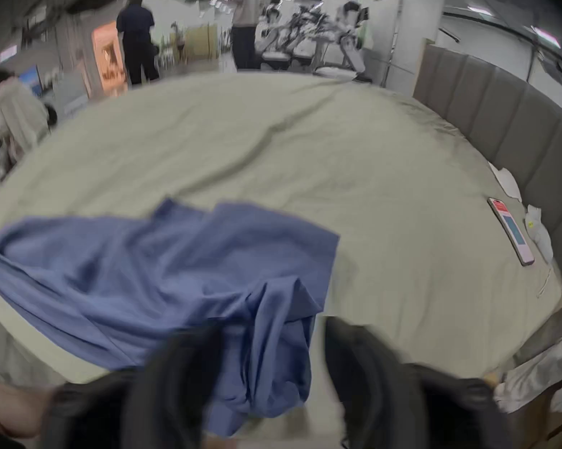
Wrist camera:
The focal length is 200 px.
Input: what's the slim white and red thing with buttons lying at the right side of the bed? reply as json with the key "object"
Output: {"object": "remote control"}
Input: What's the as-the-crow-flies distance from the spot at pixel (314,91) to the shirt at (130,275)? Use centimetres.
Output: ~66.6 centimetres.
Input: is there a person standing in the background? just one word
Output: yes
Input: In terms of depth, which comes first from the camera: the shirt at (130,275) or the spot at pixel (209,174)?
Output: The shirt at (130,275).
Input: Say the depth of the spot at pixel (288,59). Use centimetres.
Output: ~294.1 centimetres.
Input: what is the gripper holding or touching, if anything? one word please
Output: nothing
